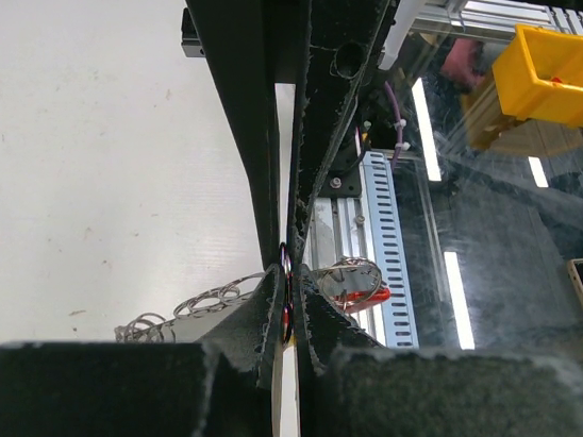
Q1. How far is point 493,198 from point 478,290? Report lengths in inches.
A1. 5.6 in

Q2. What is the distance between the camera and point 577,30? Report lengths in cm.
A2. 77.7 cm

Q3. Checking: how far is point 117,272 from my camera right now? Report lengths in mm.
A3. 436 mm

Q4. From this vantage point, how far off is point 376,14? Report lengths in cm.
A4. 10.0 cm

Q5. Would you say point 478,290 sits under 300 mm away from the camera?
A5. no

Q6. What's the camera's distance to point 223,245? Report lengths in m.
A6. 0.470 m

